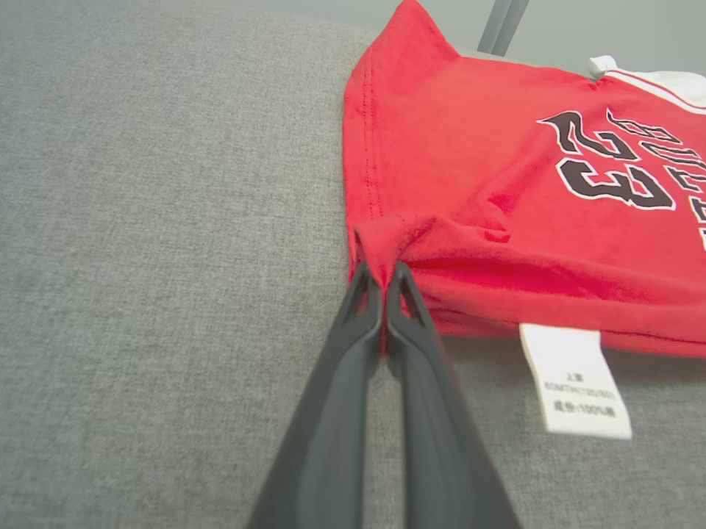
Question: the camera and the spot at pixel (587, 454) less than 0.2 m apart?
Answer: Yes

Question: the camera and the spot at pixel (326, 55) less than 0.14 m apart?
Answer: No

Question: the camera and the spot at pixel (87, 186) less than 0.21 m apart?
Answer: Yes

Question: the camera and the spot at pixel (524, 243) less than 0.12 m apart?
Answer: No

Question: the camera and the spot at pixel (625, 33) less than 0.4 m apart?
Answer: No

